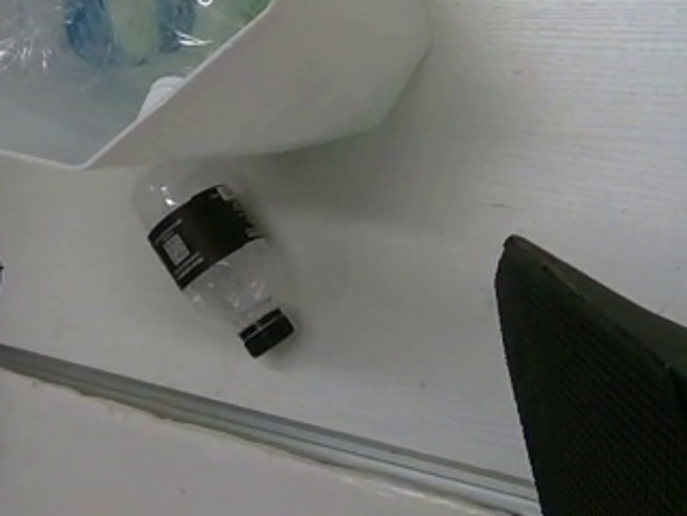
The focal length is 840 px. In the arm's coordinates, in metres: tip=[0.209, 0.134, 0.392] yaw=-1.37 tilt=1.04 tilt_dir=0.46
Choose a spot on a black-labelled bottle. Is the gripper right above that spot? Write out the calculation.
Black-labelled bottle: at (205, 237)
Where the gripper would land: (520, 242)
Offset right in the picture ≈ -0.182 m
Offset up in the picture ≈ 0.001 m
Picture right, in the arm's axes = (cos(yaw), sin(yaw)) = (cos(-1.37), sin(-1.37)) = (0.199, -0.980)
Picture up, in the arm's axes = (-sin(yaw), cos(yaw)) = (0.980, 0.199)
Move = offset right × picture right + offset up × picture up = -0.182 × (0.199, -0.980) + 0.001 × (0.980, 0.199) = (-0.035, 0.179) m
New position = tip + move = (0.209, 0.134) + (-0.035, 0.179) = (0.174, 0.313) m
Distance to move = √((-0.035)² + 0.179²) = 0.182 m
Lined up (within 0.02 m)? 0.182 ≥ 0.02, so no
